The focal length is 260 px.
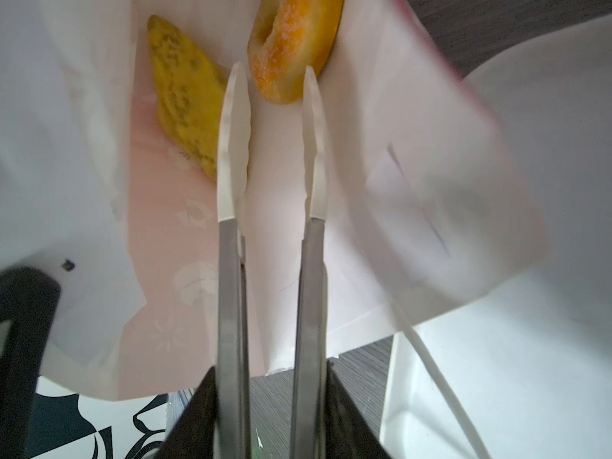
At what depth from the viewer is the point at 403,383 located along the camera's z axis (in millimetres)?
157

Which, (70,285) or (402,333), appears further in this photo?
(402,333)

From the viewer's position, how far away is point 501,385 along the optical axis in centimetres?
12.7

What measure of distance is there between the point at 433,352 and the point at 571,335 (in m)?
0.054

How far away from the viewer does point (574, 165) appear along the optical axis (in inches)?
4.29

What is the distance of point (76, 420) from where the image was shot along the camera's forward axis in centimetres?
47.6

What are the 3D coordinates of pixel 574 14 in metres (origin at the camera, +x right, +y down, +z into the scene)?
(0.096, -0.073, 0.110)

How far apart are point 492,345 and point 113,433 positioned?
0.768 metres

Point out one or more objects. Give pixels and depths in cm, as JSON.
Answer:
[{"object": "doughnut", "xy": [292, 48], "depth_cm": 13.3}]

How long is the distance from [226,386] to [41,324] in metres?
0.069

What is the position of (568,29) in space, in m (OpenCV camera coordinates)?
(0.094, -0.068, 0.109)

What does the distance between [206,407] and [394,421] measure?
0.135 metres

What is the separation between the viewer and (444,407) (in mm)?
145

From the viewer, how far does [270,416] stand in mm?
269

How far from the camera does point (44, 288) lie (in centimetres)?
7.3

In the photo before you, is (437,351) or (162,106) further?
(162,106)

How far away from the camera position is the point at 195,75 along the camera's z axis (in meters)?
0.175

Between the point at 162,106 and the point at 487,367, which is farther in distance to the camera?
the point at 162,106
